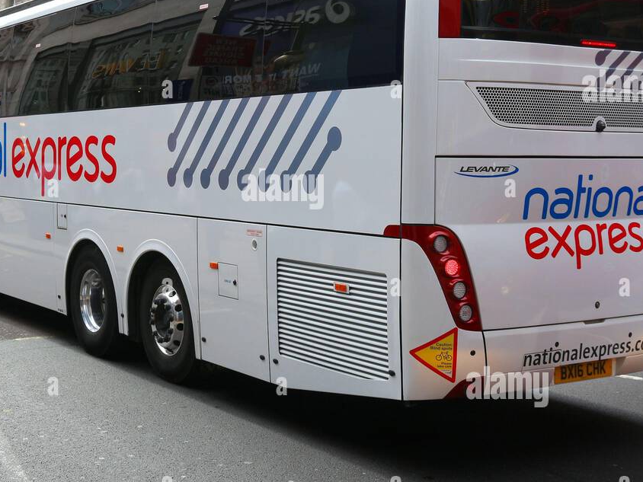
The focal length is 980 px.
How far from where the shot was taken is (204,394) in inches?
301

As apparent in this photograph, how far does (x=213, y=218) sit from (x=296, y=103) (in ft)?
4.28

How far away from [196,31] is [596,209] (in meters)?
3.24

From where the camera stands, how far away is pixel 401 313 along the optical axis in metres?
5.46

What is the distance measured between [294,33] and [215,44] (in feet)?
3.37

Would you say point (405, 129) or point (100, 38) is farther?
point (100, 38)

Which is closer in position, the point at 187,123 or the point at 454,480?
the point at 454,480

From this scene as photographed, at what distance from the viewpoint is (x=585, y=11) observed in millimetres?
5877

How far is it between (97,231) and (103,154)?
0.70 metres

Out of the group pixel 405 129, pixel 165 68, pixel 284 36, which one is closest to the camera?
pixel 405 129

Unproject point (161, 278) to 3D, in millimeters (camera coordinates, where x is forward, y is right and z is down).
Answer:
(7977, -1301, 304)

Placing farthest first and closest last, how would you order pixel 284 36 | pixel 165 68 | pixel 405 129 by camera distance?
pixel 165 68 > pixel 284 36 > pixel 405 129

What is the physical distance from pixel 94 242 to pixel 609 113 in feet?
15.8

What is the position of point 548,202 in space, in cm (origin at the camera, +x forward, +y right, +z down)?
(578, 132, -23)

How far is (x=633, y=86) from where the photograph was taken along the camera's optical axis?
614 centimetres

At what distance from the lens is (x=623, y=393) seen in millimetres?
7919

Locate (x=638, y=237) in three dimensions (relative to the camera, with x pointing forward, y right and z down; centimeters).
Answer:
(624, 198, -2)

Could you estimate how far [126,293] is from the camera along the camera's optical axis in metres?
8.28

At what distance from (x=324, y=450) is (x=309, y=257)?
4.01ft

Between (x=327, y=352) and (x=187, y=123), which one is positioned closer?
(x=327, y=352)

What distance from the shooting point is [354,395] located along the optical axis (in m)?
5.87

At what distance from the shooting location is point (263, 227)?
21.5ft

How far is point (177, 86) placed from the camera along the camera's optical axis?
7.51m
